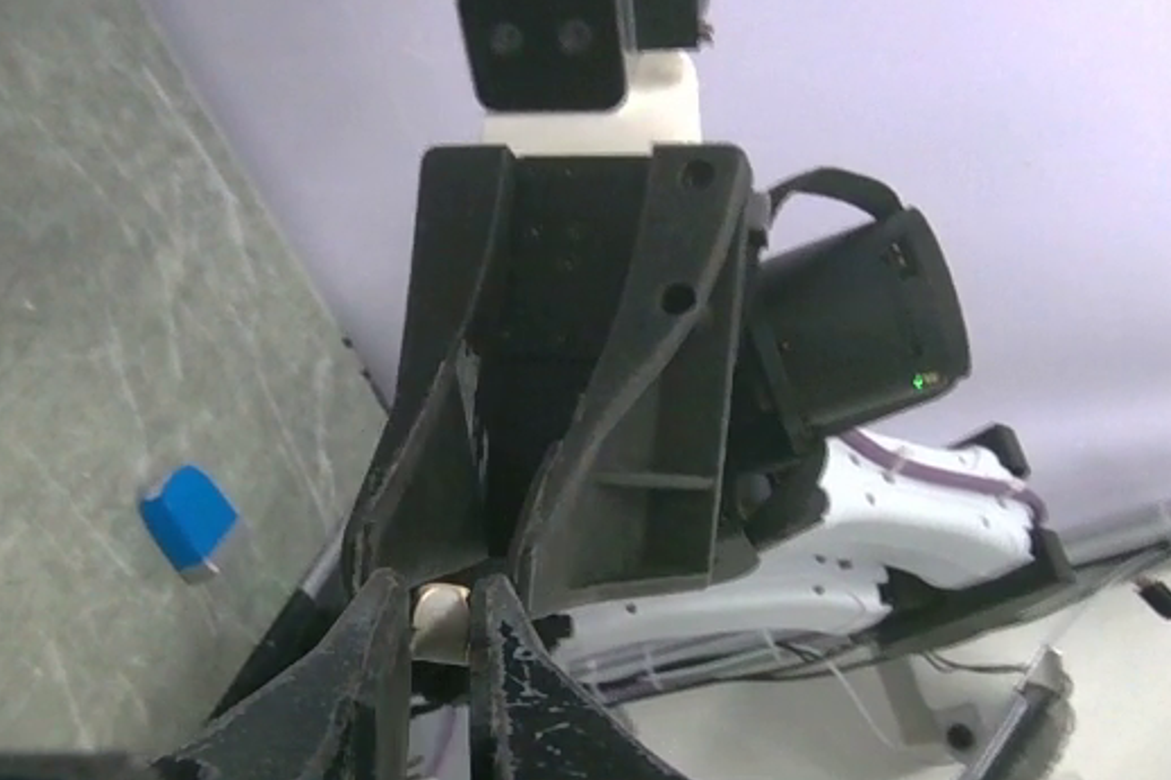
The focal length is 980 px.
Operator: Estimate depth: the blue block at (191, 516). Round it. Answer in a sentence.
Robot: The distance from the camera to the blue block at (191, 516) is 49cm.
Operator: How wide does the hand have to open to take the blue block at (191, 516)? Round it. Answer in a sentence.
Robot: The real-world width of the blue block at (191, 516) is close to 4cm.
